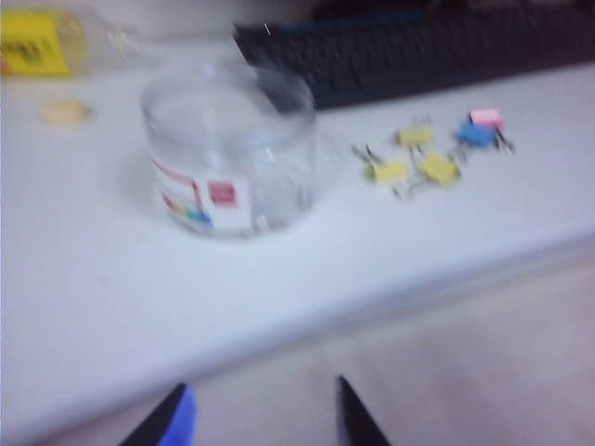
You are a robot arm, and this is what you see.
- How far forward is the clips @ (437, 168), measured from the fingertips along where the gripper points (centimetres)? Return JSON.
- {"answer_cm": 21.6}
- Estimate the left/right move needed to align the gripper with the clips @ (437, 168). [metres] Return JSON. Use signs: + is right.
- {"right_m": 0.100}
